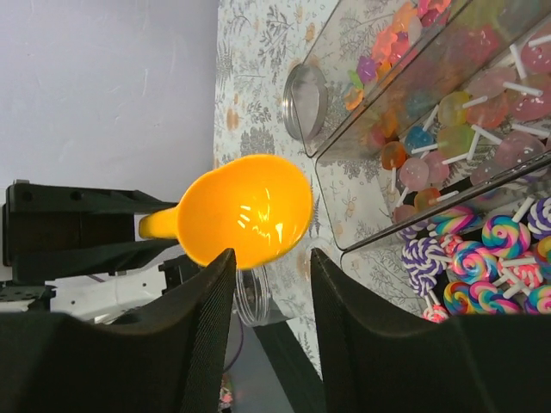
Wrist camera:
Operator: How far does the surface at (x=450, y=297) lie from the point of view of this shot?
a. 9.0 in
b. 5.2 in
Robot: a
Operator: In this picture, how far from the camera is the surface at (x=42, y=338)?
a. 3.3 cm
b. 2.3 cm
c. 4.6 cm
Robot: a
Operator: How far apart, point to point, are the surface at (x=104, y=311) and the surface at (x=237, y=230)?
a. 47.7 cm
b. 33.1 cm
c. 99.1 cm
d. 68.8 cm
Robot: a
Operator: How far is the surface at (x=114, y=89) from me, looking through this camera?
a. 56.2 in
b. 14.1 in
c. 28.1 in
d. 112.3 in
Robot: c
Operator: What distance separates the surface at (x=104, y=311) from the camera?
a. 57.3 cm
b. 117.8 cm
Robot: a
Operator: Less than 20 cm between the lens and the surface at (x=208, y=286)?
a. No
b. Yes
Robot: b
